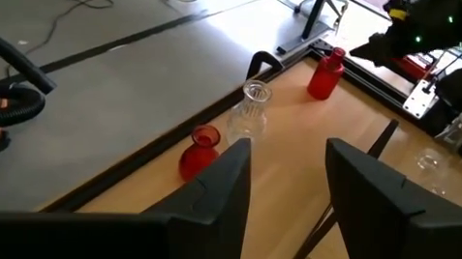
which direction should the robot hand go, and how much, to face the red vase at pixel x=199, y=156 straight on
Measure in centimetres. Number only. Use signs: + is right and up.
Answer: -10.3, -19.7
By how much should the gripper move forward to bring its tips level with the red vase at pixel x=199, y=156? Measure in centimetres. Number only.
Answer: 32.7
